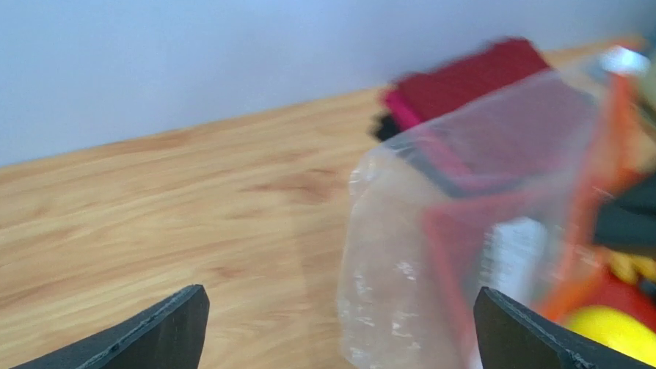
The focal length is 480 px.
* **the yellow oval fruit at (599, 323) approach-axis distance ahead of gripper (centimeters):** 17.3
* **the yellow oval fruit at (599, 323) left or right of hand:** right
